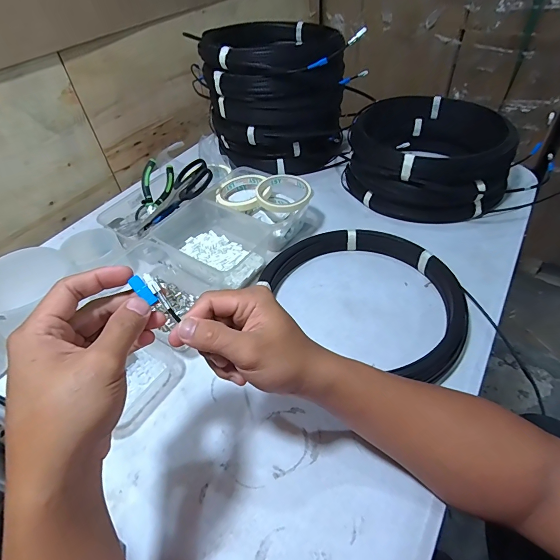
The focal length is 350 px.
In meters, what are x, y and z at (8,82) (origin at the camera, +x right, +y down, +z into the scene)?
(-0.486, -0.354, 0.634)

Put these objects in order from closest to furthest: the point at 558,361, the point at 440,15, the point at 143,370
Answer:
the point at 143,370 < the point at 440,15 < the point at 558,361

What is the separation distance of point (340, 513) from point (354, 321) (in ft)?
0.774

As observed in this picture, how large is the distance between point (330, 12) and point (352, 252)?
109.9cm

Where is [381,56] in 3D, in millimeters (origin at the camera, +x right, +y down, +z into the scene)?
(351, -772, 1227)

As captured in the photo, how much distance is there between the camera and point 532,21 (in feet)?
3.106

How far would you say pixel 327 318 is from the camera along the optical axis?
0.510m

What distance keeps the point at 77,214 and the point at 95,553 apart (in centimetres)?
78.9

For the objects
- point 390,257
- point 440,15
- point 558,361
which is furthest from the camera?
point 558,361

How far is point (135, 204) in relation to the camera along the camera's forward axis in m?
0.640

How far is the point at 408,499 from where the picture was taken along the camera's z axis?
0.346m

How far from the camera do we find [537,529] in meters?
0.296

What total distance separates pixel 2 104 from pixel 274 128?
49.3 centimetres

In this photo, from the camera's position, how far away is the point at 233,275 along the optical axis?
54.8 cm

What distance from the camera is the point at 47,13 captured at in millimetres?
643

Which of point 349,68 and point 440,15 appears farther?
point 349,68

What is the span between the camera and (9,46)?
24.15 inches

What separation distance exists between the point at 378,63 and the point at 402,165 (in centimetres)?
91.4

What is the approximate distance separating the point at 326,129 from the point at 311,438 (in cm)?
57.4

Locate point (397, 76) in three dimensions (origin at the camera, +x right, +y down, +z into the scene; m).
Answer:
(0.410, -0.709, 1.237)

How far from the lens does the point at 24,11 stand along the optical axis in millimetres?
611

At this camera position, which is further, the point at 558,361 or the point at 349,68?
the point at 349,68

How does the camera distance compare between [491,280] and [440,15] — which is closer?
[491,280]
